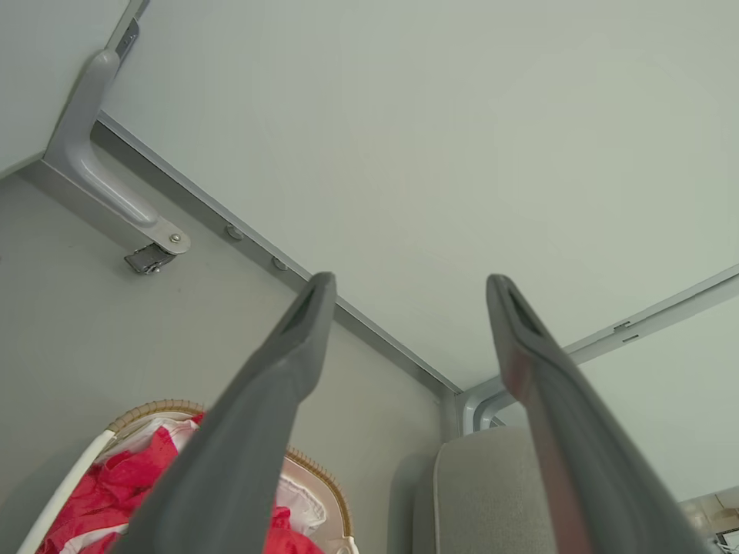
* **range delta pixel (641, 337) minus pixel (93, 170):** 263mm
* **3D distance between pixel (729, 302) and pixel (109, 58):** 1100mm
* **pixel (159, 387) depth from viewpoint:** 532mm
